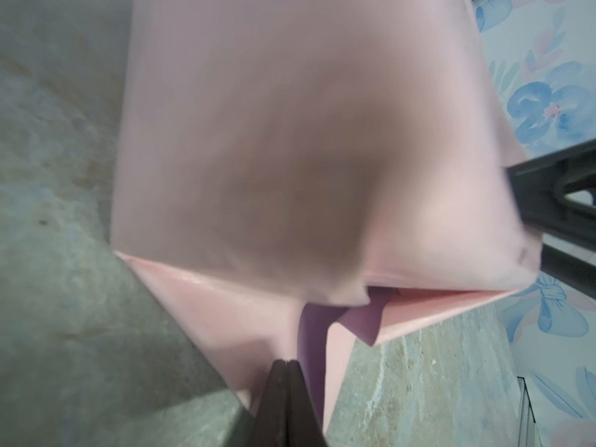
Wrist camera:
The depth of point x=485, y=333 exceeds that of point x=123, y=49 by twenty-eight centimetres.
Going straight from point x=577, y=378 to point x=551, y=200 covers sixty-two centimetres.
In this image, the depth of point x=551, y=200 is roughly eight centimetres.
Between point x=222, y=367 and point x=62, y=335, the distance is four centimetres.
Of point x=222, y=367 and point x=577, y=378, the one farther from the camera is point x=577, y=378.
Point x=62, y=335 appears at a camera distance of six centimetres.
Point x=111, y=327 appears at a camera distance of six centimetres.
